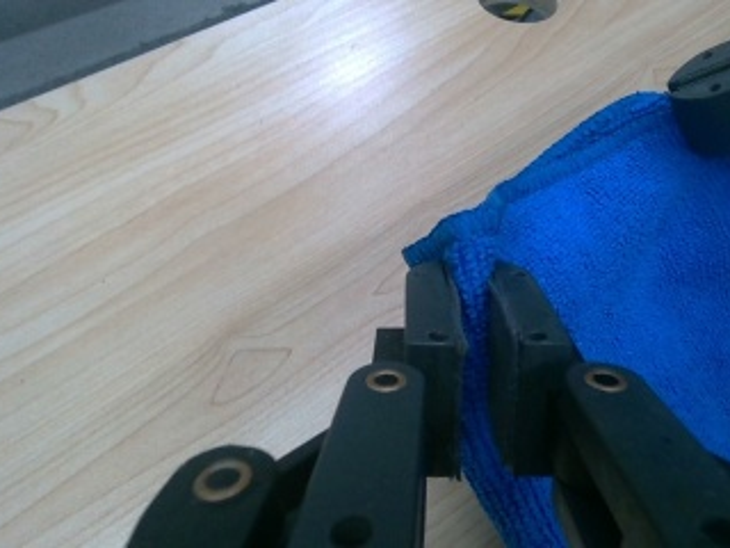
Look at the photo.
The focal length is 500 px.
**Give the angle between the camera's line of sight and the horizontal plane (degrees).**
59

